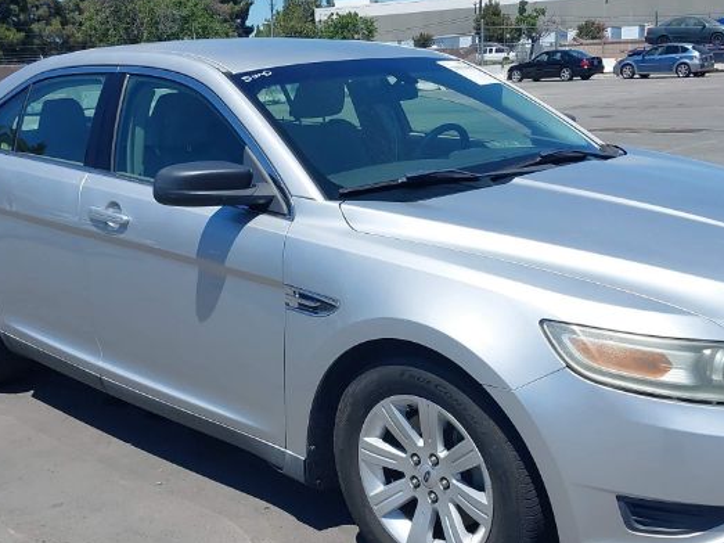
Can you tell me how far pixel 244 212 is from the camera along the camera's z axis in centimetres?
374

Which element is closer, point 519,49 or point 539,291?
point 539,291

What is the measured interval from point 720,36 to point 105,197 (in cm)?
5032

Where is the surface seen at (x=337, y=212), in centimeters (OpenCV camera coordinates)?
(-8, -20, 351)

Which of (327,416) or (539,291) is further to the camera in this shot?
(327,416)

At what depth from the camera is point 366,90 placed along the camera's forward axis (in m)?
4.27

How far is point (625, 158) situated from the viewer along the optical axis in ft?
14.4

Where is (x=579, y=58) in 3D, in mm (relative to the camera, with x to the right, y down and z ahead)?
(9818, -9588, 46798)

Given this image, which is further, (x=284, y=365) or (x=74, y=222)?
(x=74, y=222)

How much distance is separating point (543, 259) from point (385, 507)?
99 cm

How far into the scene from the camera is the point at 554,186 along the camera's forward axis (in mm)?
3744

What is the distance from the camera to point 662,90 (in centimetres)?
3311

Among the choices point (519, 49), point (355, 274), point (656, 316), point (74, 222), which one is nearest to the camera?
point (656, 316)

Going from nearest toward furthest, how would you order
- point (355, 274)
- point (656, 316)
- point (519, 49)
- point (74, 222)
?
point (656, 316)
point (355, 274)
point (74, 222)
point (519, 49)

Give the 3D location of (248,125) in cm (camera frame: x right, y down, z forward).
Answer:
(-42, -54, 386)

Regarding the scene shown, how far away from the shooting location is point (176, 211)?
3.96 m

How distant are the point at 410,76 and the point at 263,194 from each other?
1.19m

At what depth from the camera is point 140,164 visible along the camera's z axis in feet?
14.1

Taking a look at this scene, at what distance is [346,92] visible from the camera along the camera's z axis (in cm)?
419

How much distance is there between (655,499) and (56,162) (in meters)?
3.14

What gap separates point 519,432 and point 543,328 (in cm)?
30

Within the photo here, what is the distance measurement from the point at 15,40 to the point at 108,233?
240 feet

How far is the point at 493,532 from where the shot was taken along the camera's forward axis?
3041 mm
